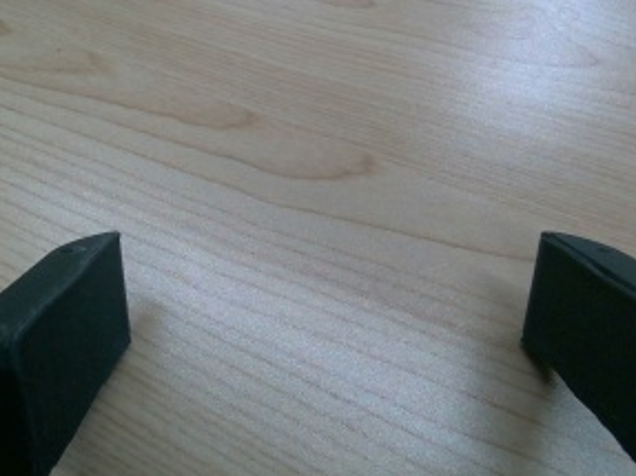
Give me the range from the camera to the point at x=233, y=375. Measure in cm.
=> 9.8cm
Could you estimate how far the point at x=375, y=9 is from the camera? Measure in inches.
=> 5.9in
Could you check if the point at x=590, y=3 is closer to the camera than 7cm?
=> no
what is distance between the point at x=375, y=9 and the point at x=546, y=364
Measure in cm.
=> 11.1cm
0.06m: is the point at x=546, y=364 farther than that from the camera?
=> yes
